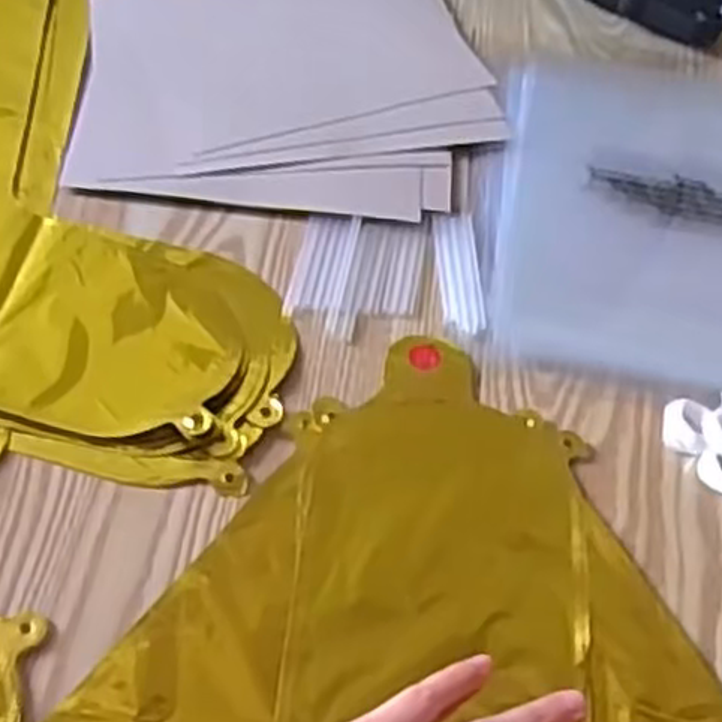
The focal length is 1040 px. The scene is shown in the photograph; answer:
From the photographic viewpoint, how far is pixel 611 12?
28.30 inches

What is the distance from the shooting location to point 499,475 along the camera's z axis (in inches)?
18.80

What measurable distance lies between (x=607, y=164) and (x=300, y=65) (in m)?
0.19

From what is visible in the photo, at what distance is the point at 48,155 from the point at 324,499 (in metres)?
0.26

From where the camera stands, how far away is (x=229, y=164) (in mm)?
592

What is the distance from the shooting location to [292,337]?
1.692ft

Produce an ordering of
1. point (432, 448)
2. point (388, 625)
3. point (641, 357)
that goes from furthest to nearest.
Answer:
1. point (641, 357)
2. point (432, 448)
3. point (388, 625)

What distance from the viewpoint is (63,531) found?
17.13 inches

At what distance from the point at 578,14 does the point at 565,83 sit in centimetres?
8.9

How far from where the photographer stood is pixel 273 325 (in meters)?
0.52

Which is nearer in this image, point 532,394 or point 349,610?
point 349,610

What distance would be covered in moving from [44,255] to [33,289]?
25 millimetres

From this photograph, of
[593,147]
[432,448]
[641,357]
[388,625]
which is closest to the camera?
[388,625]

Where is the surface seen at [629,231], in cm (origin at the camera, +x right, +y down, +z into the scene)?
(14.3, -6.8, 58.6)

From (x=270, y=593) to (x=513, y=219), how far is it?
0.26 m

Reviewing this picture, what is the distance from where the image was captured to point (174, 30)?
653 mm

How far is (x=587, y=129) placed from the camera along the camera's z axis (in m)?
0.63

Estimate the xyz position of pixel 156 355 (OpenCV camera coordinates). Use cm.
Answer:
(-9.8, -0.2, 49.4)

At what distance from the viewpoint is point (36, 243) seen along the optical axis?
53.4cm

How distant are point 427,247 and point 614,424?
0.453ft

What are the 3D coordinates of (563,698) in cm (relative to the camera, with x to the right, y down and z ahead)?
(7.9, 13.2, 40.2)

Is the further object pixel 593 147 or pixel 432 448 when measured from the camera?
pixel 593 147

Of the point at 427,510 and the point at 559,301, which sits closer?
the point at 427,510
